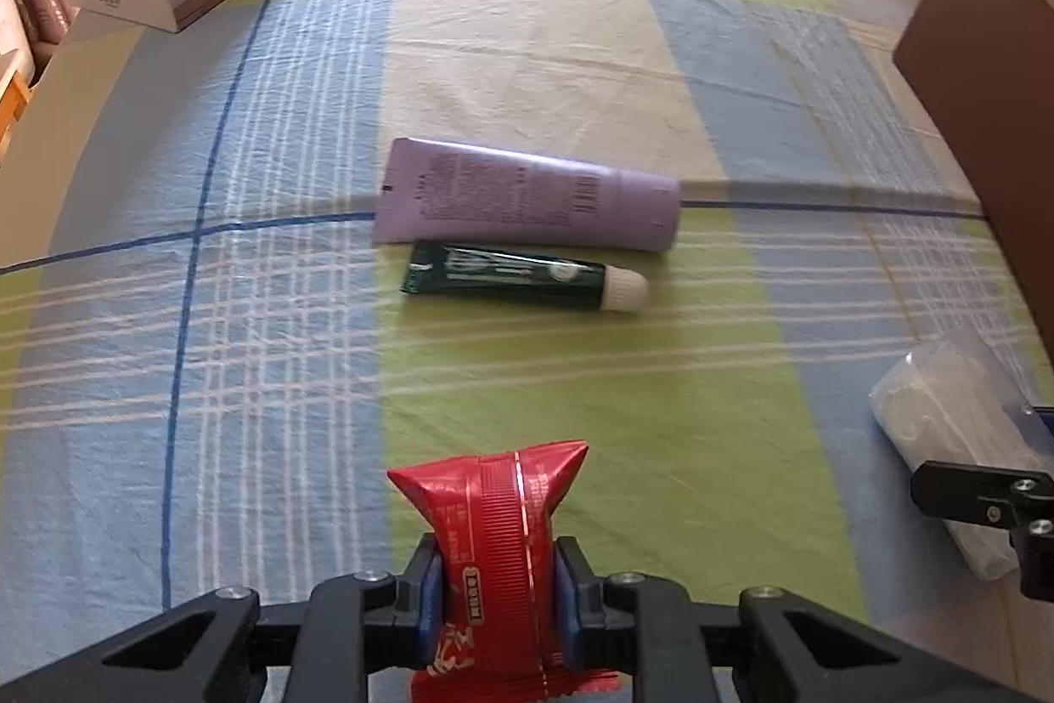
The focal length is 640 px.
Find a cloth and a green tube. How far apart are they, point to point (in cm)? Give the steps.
Cloth: pixel (278, 382), depth ≈ 20.1 cm
Green tube: pixel (520, 276), depth ≈ 21.2 cm
Offset in the image plane ≈ 8.8 cm
Depth offset = 21.2 - 20.1 = 1.1 cm
Straight-line distance = sqrt(offset in the image plane^2 + depth offset^2) = sqrt(8.8^2 + 1.1^2) = 8.9 cm
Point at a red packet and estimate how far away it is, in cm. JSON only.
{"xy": [494, 561], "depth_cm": 13.5}
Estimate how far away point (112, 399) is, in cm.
19.4
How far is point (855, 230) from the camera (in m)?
0.248
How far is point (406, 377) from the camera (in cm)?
20.5
